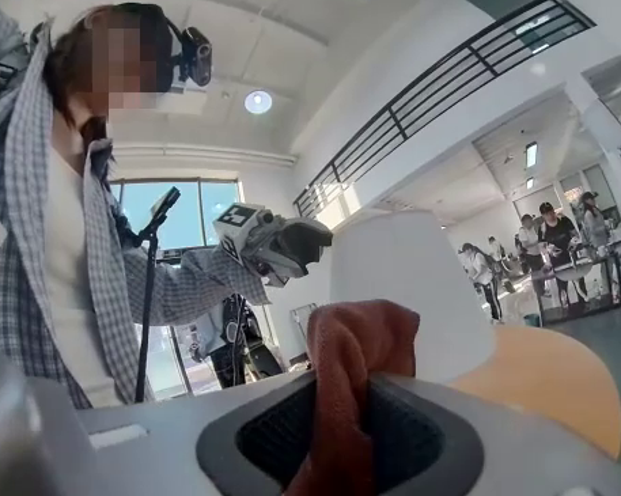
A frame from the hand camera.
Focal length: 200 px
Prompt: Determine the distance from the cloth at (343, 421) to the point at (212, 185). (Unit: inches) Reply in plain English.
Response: From the cloth at (343, 421) to the point at (212, 185) it is 209.7 inches.

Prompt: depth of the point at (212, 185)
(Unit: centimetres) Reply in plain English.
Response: From the lens, the point at (212, 185) is about 463.2 centimetres away.

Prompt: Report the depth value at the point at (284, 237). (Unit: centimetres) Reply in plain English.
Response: Seen from the camera, the point at (284, 237) lies at a depth of 34.1 centimetres.

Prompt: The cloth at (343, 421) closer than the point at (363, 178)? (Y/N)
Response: Y

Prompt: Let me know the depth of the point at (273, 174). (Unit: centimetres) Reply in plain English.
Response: From where the picture was taken, the point at (273, 174) is about 520.1 centimetres away.

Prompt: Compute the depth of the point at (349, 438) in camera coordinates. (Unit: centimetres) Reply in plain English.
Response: The depth of the point at (349, 438) is 7.4 centimetres.

